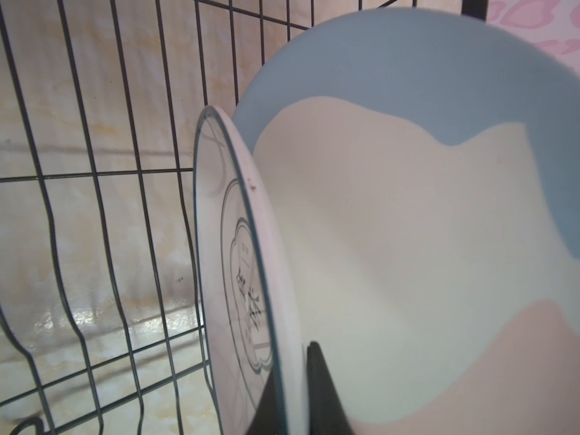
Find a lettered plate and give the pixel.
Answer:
[245, 264]

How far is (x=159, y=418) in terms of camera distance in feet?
0.789

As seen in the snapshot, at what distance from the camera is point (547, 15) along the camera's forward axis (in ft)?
1.296

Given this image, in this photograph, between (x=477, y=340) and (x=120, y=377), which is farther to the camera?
(x=120, y=377)

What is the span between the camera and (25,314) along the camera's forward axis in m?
0.179

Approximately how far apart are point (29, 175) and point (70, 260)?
0.198 feet

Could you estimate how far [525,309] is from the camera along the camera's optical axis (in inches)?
3.21

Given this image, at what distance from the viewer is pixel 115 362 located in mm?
213

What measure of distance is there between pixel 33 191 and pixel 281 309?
0.205 m

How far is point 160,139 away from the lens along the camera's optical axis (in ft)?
0.661

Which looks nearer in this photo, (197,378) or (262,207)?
(262,207)

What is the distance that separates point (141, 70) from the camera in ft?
0.617

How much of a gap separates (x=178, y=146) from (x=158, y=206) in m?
0.051

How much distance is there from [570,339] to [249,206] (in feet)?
0.361

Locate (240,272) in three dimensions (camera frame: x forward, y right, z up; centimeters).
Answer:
(15.2, -3.1, -3.2)

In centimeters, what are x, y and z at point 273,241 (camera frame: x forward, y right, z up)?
(6.8, -0.4, -0.6)

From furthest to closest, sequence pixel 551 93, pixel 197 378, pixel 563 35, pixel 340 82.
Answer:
pixel 563 35 > pixel 197 378 > pixel 340 82 > pixel 551 93

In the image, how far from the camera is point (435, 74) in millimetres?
85
